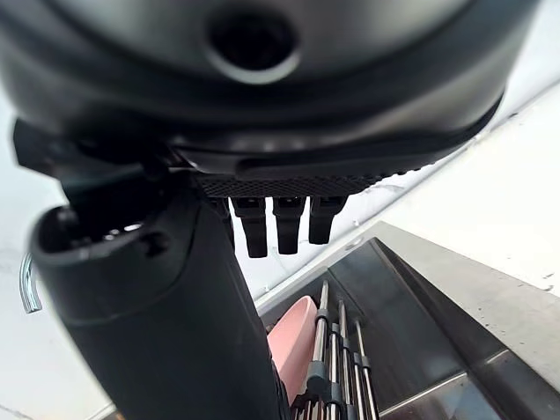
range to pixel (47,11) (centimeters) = 4
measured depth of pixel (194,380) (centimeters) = 6
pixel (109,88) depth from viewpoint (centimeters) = 5
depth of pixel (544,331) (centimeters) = 14
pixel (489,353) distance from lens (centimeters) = 14
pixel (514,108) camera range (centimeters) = 44
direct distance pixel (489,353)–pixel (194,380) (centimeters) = 16
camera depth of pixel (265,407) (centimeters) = 8
